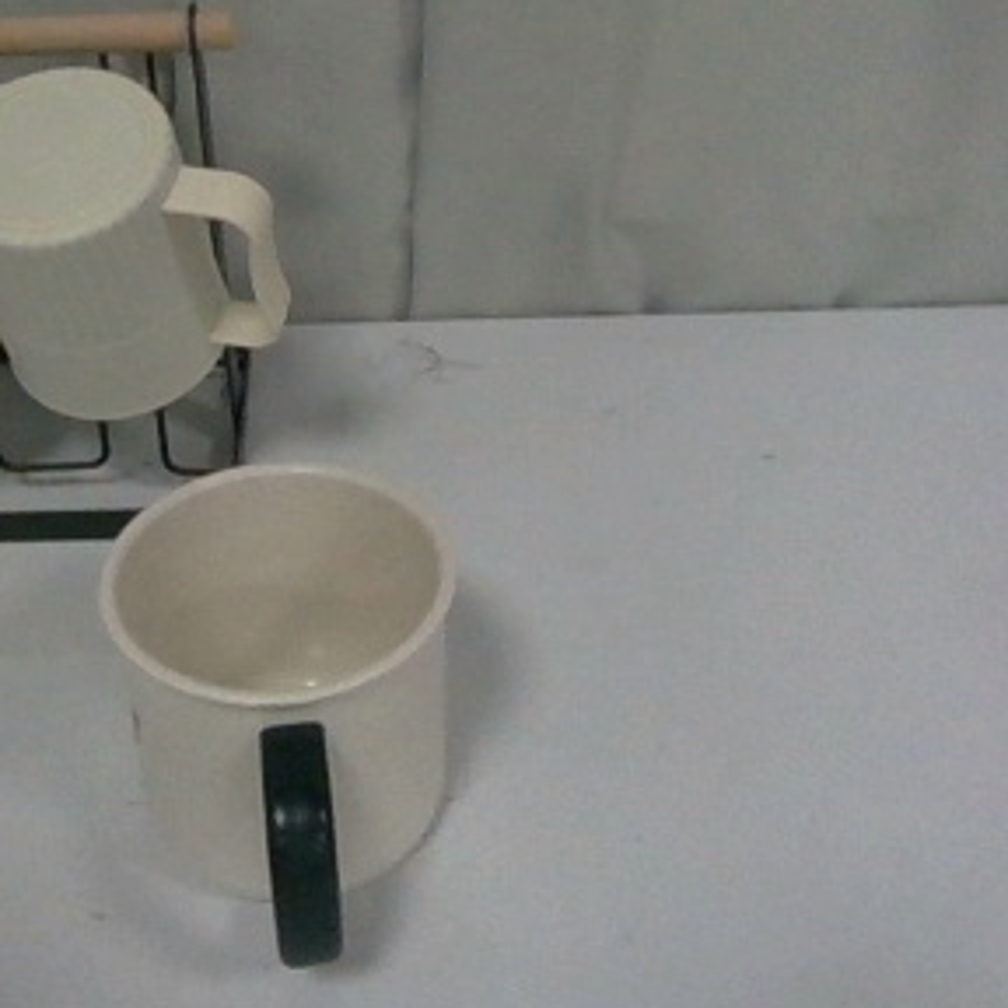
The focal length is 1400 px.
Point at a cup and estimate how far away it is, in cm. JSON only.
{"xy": [274, 607], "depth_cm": 43.5}
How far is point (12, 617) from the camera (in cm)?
48.2
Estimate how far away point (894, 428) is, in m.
0.572
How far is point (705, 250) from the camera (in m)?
0.630
